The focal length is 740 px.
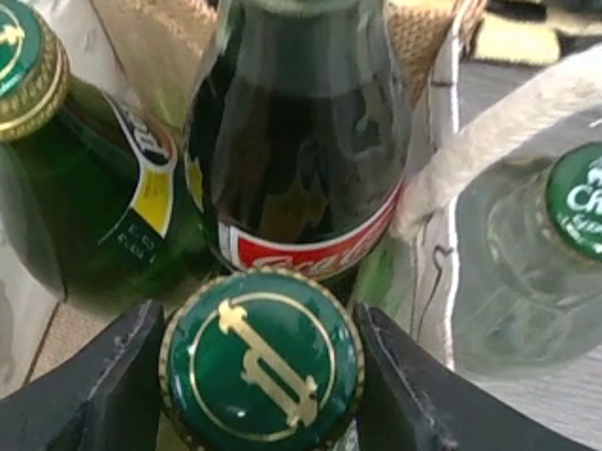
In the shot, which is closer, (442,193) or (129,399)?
(129,399)

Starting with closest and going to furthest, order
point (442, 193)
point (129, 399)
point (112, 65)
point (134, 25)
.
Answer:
point (129, 399) < point (442, 193) < point (134, 25) < point (112, 65)

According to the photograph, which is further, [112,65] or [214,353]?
[112,65]

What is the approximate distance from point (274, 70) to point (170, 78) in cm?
12.7

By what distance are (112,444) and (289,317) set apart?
0.113 feet

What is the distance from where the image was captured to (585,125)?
34.3 cm

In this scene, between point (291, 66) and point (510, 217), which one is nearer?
point (291, 66)

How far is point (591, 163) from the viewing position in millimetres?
159

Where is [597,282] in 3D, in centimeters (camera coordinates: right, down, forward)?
(7.0, 1.3, 17.8)

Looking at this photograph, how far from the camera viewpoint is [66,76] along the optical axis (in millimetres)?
155

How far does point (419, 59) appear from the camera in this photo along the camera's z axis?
0.626 ft

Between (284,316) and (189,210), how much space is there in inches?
4.25

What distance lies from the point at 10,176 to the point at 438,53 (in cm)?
10.9

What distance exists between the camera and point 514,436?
0.267 feet

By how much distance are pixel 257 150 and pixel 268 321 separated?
0.044 meters

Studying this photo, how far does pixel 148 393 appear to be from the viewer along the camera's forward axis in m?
0.131

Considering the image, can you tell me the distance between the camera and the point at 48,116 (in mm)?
151

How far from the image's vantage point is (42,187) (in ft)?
0.590

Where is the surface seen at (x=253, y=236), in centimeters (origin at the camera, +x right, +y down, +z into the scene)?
(-1.1, 0.3, 17.8)

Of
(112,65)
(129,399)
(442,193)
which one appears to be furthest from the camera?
(112,65)

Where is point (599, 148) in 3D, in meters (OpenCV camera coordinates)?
(0.063, -0.016, 0.160)

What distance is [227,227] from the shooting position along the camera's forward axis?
18.2 centimetres
